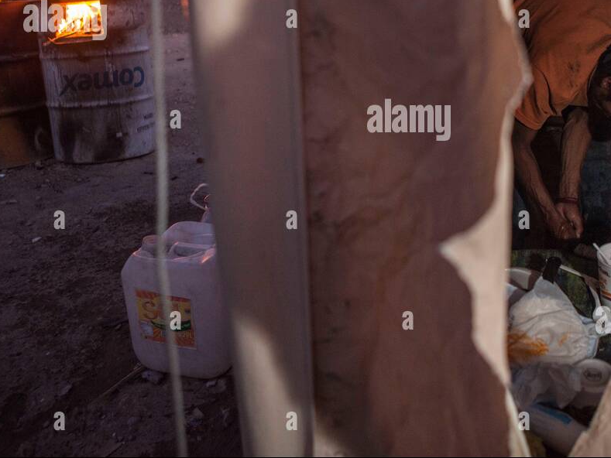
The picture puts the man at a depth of 2.09 meters.
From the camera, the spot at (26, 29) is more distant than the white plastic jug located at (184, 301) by 1.68 meters.
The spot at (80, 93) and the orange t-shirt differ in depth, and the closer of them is the orange t-shirt.
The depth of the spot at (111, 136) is 3.58 meters.
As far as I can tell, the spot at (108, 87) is 3.48 meters from the camera.
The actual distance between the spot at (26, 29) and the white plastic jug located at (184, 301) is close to 2.37 meters.
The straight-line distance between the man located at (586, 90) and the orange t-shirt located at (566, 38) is 0.17 meters.
